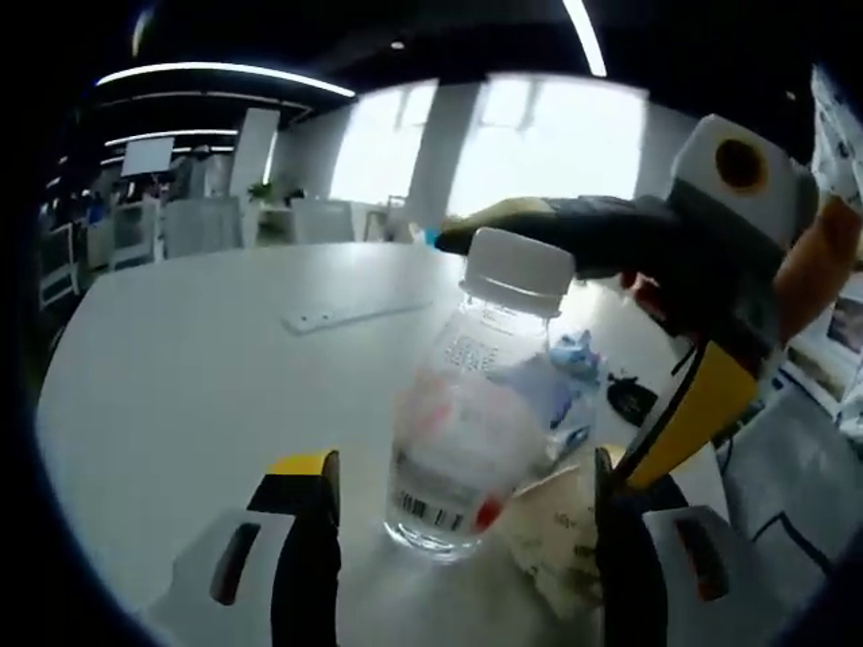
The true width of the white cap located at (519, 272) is 2.0 cm.
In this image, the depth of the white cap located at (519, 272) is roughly 7.5 cm.
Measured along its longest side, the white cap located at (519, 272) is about 3.1 cm.
